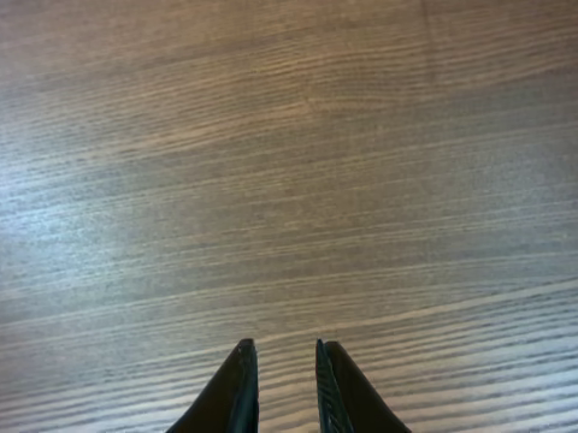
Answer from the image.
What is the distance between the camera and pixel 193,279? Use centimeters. 23.0 cm.
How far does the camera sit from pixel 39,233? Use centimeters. 23.4 cm.
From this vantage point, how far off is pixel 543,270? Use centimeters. 22.2 cm.
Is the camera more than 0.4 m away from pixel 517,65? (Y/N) N.
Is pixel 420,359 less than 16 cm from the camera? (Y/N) N.
